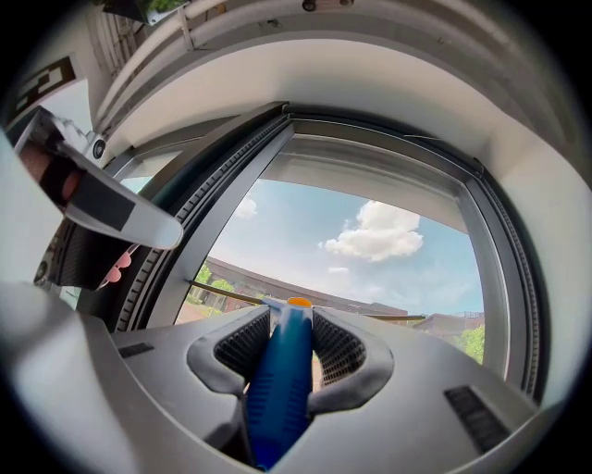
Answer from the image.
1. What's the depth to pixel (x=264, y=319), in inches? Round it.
Approximately 3 inches.
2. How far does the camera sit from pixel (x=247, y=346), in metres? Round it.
Approximately 0.07 metres.
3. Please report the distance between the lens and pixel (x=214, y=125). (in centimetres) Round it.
Approximately 54 centimetres.
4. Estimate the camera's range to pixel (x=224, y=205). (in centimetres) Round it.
Approximately 25 centimetres.
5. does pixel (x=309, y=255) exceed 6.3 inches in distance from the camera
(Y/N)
Y.
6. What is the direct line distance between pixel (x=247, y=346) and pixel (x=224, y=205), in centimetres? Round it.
Approximately 24 centimetres.
